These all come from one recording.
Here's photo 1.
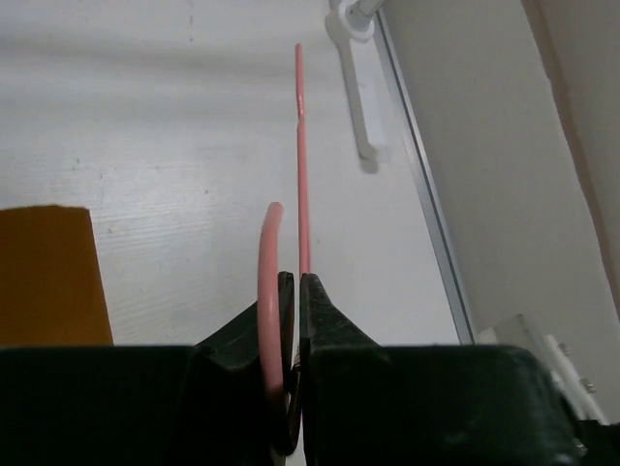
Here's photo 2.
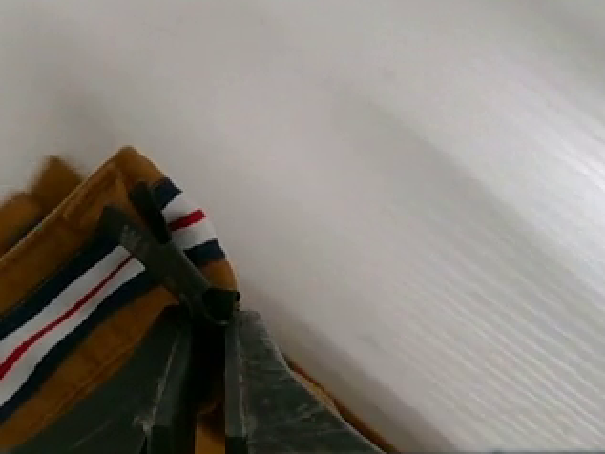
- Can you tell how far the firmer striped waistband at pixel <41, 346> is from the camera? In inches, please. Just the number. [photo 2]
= 8.2
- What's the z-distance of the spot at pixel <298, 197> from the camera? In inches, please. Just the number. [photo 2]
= 8.5
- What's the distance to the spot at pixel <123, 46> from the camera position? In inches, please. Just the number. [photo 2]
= 8.5
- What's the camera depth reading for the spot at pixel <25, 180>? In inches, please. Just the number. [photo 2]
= 9.0
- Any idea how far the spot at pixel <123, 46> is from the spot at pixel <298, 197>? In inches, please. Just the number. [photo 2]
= 2.7
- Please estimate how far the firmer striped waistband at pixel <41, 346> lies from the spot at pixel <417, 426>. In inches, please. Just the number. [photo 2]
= 4.4
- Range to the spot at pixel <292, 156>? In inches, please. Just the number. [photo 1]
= 16.0
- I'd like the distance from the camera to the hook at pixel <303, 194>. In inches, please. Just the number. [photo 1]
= 15.6
